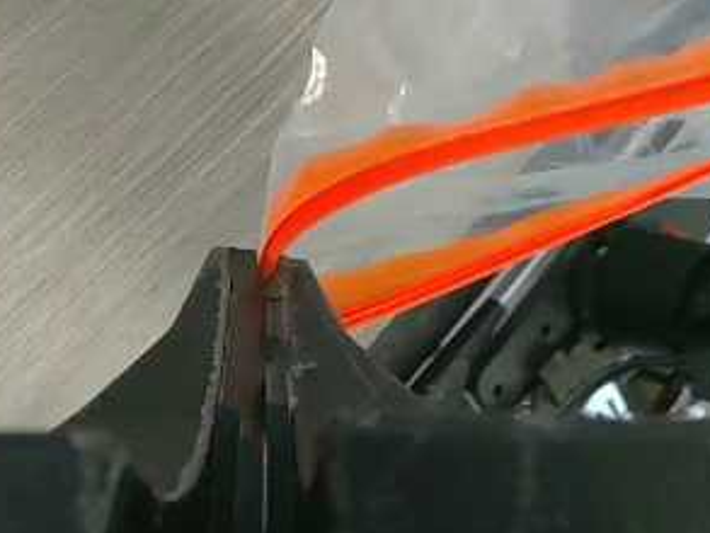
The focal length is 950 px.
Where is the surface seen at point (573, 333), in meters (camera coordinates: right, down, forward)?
(0.108, 0.032, 0.492)

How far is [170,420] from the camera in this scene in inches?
3.28

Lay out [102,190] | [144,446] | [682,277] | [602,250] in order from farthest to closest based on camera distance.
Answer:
[602,250] > [682,277] > [102,190] > [144,446]

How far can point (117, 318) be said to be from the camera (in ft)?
1.170

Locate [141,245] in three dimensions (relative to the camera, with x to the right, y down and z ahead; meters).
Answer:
(-0.081, -0.008, 0.357)

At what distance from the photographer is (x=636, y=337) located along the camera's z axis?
0.467m

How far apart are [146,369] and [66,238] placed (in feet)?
0.844

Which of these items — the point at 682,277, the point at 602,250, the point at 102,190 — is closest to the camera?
the point at 102,190

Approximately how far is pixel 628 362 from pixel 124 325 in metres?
0.252

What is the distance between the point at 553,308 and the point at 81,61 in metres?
0.266

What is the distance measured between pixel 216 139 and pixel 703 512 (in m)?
0.345

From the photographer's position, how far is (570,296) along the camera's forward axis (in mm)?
487

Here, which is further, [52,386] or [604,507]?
[52,386]

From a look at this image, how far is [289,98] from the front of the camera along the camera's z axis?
386mm

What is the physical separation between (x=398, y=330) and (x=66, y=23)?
21.0 centimetres

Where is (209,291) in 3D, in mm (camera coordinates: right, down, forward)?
(-19, 3, 123)

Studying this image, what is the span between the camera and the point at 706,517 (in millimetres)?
35

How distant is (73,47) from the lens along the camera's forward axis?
327mm

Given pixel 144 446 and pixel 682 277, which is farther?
pixel 682 277

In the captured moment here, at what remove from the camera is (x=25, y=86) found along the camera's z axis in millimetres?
319

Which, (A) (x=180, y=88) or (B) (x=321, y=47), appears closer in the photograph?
(A) (x=180, y=88)

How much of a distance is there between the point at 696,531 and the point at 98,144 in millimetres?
327

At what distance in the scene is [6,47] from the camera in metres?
0.313
